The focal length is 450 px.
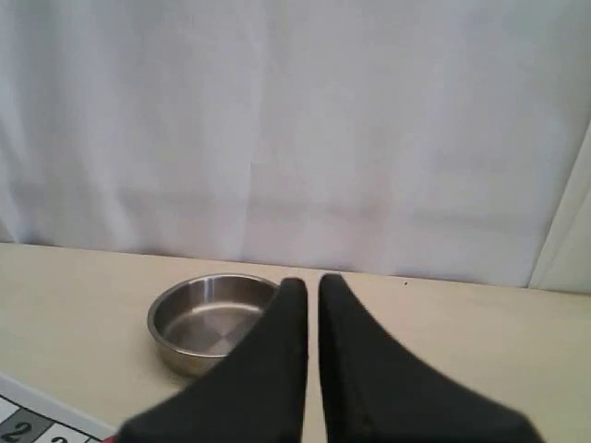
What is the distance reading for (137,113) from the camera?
718mm

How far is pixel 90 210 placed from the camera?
2.606 ft

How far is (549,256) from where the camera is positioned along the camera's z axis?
71.3 centimetres

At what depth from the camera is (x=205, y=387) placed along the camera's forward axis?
0.220 ft

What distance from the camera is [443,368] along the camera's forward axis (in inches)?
21.63

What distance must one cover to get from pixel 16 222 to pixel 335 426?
89.6cm

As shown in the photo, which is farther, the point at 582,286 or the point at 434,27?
the point at 582,286

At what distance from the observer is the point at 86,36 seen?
0.684 m

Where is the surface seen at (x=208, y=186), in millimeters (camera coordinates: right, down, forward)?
(-143, -28, 749)

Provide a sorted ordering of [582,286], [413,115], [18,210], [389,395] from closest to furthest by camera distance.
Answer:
[389,395] < [413,115] < [582,286] < [18,210]

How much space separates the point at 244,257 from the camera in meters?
0.791

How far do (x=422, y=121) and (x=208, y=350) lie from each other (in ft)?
1.419

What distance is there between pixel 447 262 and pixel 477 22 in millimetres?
363

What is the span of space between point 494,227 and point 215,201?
0.447m

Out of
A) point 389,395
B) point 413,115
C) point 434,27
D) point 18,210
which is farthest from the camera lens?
point 18,210

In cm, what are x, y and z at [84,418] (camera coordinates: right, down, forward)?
(-20.7, 21.2, 45.3)

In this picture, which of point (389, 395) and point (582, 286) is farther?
point (582, 286)

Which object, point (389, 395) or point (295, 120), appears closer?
point (389, 395)

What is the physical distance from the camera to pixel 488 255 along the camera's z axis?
0.732 m

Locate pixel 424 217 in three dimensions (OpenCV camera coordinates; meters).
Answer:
(0.205, 0.021, 0.721)

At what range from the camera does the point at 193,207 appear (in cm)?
76.7

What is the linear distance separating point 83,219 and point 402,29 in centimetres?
60.6
